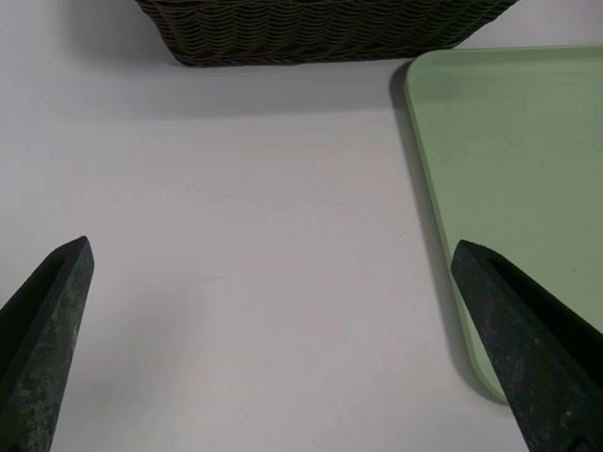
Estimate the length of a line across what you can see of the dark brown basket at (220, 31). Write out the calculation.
Real span ≈ 22.8 cm
Edges: (160, 31), (473, 31)
Span in the image = 473 - 160 = 313 px
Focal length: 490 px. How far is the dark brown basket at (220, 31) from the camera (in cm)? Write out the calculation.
Distance = focal length * real span / span in the image = 490 * 22.8 / 313 = 35.7 cm
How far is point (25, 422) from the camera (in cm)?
7.8
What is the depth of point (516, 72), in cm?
37.8
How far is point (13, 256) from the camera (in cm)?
31.3
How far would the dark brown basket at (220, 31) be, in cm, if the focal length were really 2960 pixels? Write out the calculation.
Distance = focal length * real span / span in the image = 2960 * 22.8 / 313 = 215.6 cm
